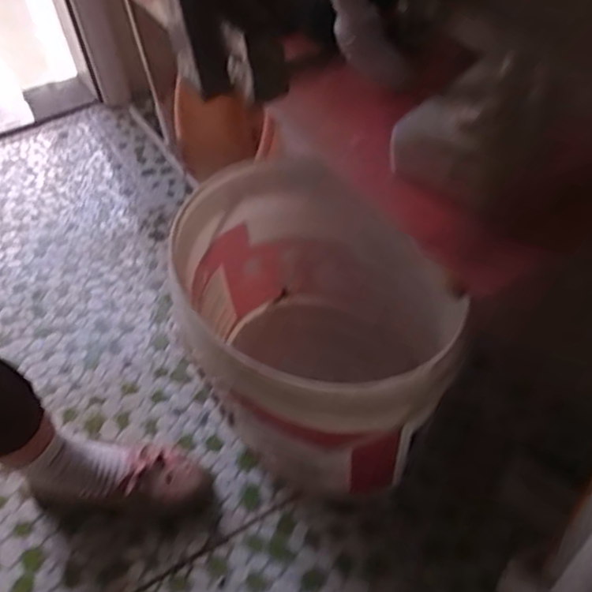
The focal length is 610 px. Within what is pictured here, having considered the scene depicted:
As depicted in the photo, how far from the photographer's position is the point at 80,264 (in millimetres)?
1105

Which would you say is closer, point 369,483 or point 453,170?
point 453,170

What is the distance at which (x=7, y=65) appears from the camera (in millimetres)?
2482

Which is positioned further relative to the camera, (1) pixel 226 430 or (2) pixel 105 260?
(2) pixel 105 260

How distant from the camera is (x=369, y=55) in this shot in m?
0.596

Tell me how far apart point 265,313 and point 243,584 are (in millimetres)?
428

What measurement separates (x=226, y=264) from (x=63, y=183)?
1.975ft

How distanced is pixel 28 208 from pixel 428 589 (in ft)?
3.318

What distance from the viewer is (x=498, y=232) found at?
476 millimetres

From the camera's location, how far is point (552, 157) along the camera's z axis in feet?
1.623

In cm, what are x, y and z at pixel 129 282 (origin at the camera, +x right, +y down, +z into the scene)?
(-28.6, -2.2, 105.4)

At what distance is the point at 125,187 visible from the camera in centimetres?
126.8

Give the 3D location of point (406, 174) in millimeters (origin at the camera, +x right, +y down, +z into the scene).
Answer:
(90, -98, 498)

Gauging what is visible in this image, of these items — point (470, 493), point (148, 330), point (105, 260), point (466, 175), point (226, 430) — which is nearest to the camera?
point (466, 175)

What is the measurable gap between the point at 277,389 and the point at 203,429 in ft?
1.002

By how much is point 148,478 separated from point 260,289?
12.06 inches

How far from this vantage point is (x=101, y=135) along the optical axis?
139.5 cm

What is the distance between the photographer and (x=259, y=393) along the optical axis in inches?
24.57

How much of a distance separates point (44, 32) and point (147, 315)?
1938mm

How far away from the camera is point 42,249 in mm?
1145

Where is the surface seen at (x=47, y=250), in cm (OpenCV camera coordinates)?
(-46.2, -8.4, 114.1)

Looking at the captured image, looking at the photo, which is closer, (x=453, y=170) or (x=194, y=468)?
(x=453, y=170)

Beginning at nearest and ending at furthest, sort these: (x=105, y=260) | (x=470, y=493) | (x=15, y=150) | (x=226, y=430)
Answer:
1. (x=470, y=493)
2. (x=226, y=430)
3. (x=105, y=260)
4. (x=15, y=150)
